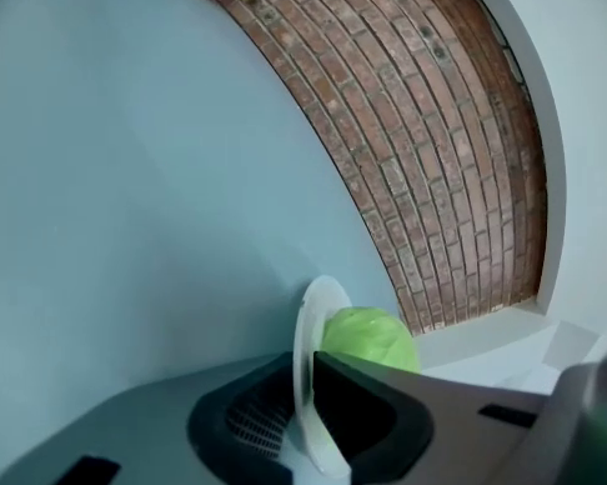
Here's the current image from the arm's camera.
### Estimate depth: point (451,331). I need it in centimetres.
roughly 69.5 centimetres

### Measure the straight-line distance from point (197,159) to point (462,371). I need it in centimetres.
roughly 114.6 centimetres

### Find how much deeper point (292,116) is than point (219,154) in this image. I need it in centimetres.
roughly 24.4 centimetres

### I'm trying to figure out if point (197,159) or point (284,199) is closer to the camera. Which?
point (197,159)

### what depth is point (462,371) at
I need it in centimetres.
roughly 59.1 centimetres

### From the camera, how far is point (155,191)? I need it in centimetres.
roughly 8.5 centimetres

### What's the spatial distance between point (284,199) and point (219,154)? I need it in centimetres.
roughly 8.1 centimetres

